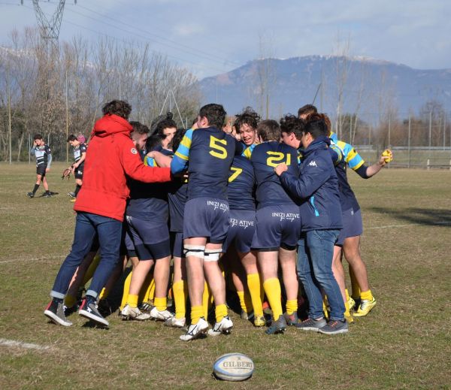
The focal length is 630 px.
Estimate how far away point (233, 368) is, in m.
4.934
